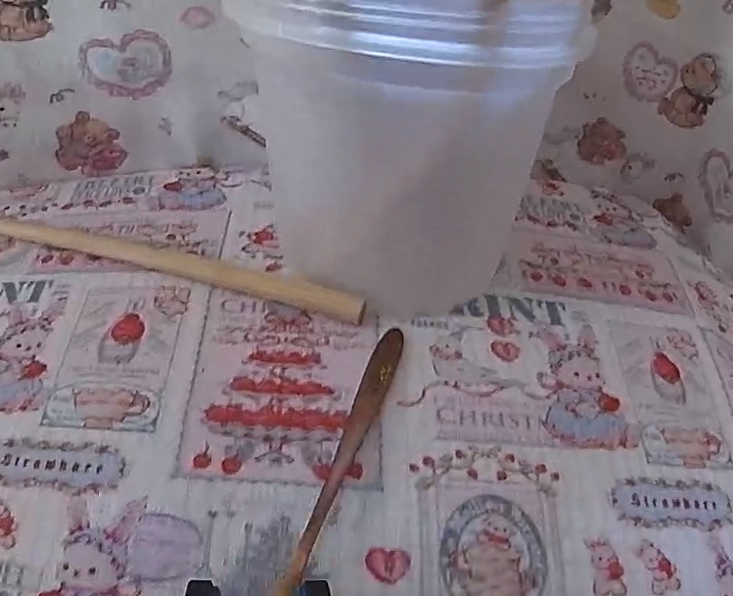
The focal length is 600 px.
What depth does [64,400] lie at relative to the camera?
0.155m

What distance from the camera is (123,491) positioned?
137 mm

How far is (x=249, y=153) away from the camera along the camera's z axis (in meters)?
0.239

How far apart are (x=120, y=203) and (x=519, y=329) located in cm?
15.6

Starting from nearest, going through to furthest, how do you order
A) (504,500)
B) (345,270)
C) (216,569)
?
(216,569) → (504,500) → (345,270)

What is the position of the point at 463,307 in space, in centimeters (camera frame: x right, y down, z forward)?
(3.1, 0.2, 19.4)

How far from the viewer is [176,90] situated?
8.44 inches

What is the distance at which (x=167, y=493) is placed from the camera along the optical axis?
0.138 meters

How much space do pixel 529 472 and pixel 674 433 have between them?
0.182 feet

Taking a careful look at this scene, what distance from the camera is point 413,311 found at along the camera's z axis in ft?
0.616

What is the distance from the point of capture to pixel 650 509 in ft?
0.483

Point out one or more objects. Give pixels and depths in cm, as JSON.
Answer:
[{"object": "small fork", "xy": [308, 538], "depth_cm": 13.3}, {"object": "plastic cup", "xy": [406, 176], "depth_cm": 15.4}]

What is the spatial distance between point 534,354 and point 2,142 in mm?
219

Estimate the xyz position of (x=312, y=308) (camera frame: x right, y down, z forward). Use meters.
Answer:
(-0.016, 0.003, 0.185)

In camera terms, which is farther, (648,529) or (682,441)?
(682,441)

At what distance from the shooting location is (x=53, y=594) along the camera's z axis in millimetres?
115

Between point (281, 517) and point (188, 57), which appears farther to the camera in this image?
point (188, 57)

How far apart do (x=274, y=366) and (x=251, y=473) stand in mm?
35
